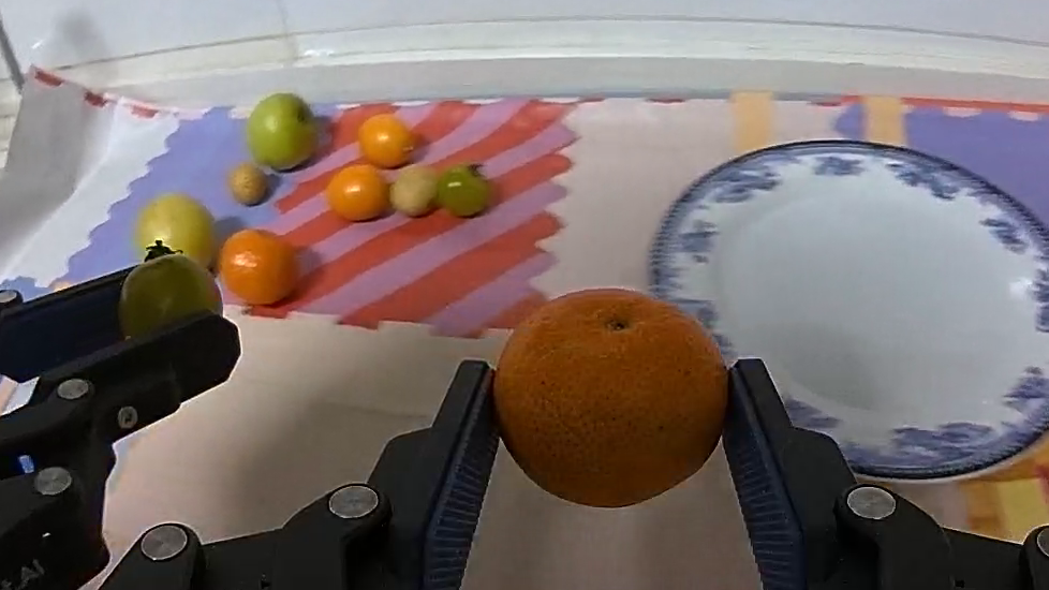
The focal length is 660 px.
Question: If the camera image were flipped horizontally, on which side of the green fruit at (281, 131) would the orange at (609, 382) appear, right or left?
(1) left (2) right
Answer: 1

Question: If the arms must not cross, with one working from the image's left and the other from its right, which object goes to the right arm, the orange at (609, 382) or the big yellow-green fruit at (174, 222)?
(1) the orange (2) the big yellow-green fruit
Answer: 1

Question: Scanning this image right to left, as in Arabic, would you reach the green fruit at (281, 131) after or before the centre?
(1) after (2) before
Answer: 1

